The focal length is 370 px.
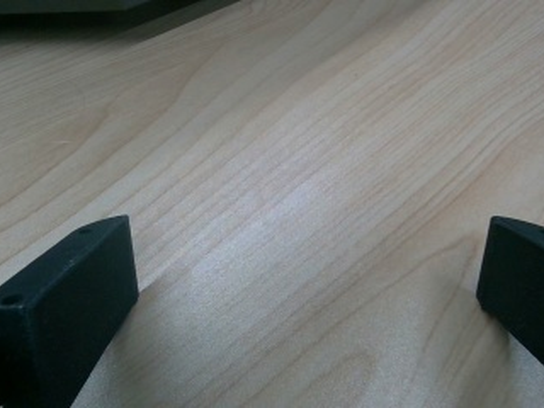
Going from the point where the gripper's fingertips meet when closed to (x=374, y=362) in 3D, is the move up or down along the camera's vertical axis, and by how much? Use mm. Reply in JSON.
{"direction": "down", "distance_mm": 27}

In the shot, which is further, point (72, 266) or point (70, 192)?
point (70, 192)

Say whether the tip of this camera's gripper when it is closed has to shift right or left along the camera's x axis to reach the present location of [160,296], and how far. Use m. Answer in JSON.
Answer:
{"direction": "left", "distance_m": 0.037}

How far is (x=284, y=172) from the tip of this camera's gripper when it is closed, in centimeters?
1.9

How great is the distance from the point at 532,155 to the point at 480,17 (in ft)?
0.326

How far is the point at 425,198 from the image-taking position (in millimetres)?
109

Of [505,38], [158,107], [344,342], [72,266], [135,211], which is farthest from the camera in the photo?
[505,38]

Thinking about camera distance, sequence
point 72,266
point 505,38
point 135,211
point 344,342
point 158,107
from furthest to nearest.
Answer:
point 505,38 → point 158,107 → point 135,211 → point 344,342 → point 72,266

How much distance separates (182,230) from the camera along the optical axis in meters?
0.101

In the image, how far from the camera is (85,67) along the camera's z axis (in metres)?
0.151

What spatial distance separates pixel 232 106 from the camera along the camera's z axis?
0.135 metres

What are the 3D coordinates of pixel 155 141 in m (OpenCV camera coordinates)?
(-0.039, -0.021, 0.123)

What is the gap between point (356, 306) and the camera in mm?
88

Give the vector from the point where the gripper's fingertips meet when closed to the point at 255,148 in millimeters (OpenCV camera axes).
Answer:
(-15, -26, 8)

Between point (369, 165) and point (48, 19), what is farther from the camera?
point (48, 19)

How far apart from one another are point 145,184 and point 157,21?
104 mm

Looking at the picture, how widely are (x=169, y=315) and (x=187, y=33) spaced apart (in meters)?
0.134

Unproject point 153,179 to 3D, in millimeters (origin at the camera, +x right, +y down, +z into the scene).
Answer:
(-36, -8, 113)

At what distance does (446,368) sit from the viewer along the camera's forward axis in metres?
0.079

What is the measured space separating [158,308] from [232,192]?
0.039 metres

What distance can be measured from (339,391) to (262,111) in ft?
0.308

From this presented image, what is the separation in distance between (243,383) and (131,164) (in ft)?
0.245

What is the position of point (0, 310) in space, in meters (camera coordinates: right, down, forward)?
(-0.038, 0.015, 0.051)

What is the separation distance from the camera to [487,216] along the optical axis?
0.344 ft

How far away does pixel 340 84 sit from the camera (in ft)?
0.475

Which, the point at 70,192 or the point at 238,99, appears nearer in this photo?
the point at 70,192

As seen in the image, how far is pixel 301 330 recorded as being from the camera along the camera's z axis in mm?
84
